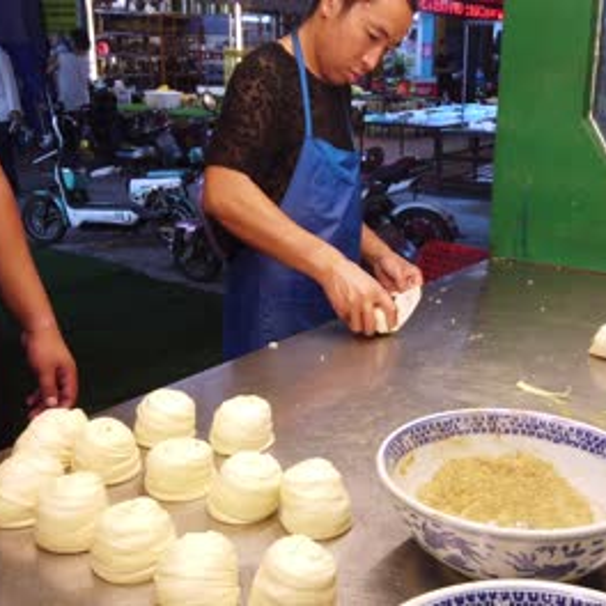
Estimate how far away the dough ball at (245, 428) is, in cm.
125.8
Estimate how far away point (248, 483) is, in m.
1.072
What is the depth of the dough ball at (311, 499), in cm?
104.0
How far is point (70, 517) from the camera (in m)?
1.002
